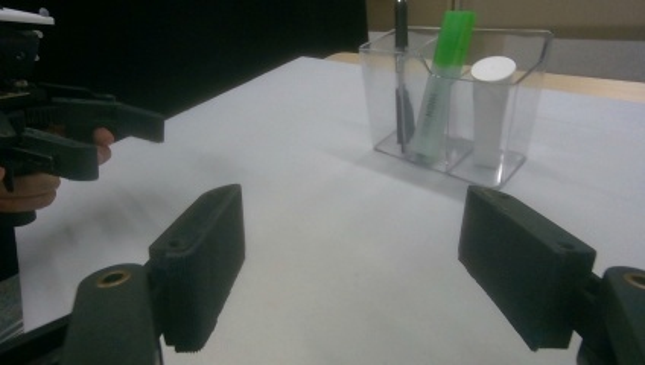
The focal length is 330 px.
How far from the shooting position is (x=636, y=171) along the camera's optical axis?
0.801ft

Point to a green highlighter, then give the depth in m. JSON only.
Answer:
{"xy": [443, 84], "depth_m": 0.237}

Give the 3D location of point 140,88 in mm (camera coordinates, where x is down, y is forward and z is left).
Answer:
(-241, 849, 468)

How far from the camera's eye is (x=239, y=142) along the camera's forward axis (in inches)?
15.95

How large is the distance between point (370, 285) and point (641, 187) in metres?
0.204

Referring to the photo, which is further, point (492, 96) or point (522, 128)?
point (522, 128)

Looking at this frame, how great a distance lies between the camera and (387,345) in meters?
0.179

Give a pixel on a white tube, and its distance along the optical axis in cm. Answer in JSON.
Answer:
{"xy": [490, 110], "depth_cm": 22.3}

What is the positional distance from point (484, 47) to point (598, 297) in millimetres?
245

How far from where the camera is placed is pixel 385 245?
23.5 centimetres

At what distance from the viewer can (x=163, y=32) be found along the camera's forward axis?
85.2 centimetres

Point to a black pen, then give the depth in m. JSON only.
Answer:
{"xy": [400, 84], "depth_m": 0.265}

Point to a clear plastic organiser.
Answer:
(525,98)

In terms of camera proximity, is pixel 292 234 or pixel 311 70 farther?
pixel 311 70

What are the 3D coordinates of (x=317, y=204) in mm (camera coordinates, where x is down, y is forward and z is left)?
(19, 284, 4)

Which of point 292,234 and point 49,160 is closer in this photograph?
point 49,160

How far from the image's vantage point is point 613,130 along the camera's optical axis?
0.288m

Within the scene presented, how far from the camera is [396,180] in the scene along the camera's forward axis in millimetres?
290

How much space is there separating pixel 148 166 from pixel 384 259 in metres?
0.314

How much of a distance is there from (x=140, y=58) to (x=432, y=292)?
0.903m

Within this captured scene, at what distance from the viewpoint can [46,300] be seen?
0.833ft
